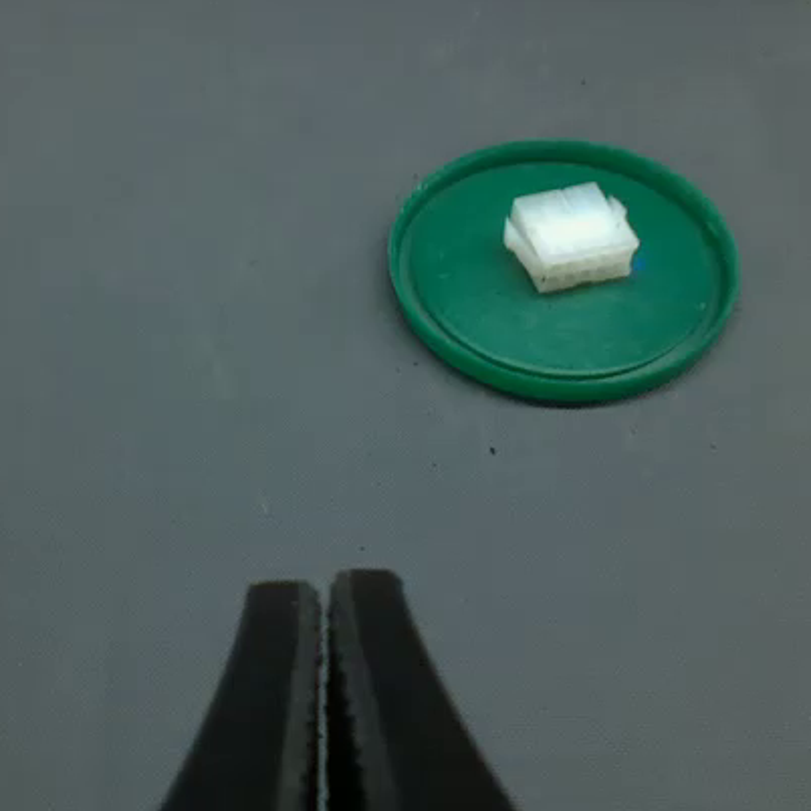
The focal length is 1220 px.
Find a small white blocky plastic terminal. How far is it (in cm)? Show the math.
Position in the image: (571, 237)
Edges: (509, 250), (629, 225)
Size in pixels = √((629 − 509)² + (250 − 225)²) = 123 px
Physical size ≈ 3.0 cm
Distance from the camera = focal length × physical size / size in pixels = 1220 × 3.0 / 123 = 29.8 cm
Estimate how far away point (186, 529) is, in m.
0.275
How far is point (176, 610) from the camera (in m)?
0.262
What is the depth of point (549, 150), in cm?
33.9
